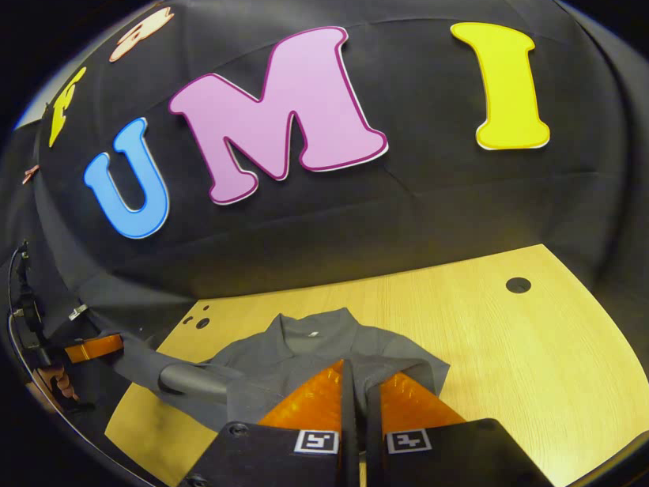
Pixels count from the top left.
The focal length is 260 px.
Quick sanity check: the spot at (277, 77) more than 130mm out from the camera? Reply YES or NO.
YES
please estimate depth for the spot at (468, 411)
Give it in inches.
approximately 8.6in
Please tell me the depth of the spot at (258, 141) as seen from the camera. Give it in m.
approximately 0.391m
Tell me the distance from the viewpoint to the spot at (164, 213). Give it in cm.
approximately 49.6cm
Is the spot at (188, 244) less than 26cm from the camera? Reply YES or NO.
NO
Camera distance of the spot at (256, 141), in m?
approximately 0.391m
